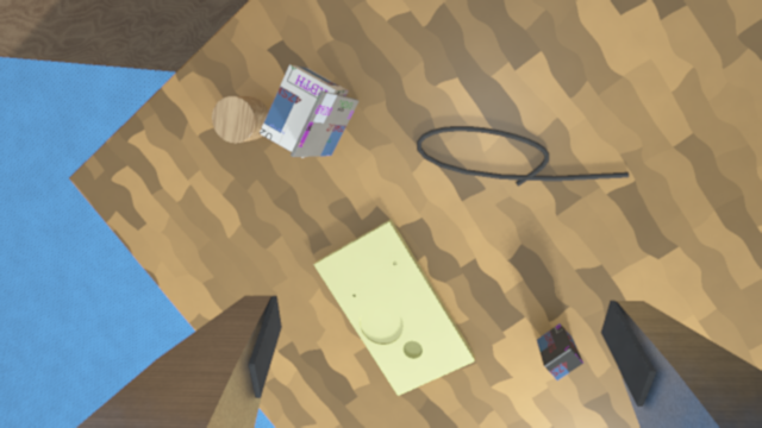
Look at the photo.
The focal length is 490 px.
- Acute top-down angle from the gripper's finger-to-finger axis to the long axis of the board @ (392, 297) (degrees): 58
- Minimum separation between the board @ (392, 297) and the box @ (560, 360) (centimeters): 7.3
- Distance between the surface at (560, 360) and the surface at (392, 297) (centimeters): 19.0
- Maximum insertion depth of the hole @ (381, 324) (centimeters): 0.4
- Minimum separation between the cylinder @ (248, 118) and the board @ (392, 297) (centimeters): 15.7
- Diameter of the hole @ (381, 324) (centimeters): 5.2
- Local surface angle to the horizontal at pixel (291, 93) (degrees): 0
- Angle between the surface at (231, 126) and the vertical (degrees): 90
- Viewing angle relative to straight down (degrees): 17
